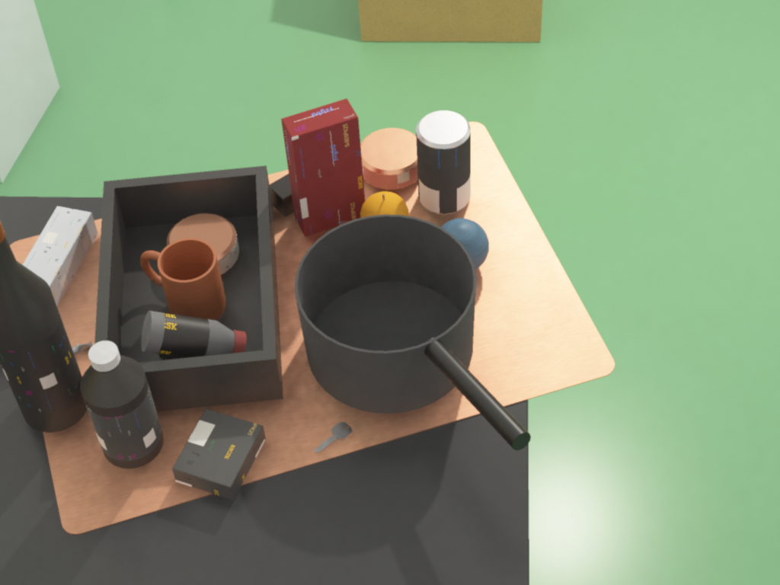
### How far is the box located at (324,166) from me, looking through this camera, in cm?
165 cm

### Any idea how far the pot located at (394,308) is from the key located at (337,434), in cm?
19 cm

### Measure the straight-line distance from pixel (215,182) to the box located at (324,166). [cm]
14 cm

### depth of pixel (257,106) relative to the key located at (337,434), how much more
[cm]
154 cm

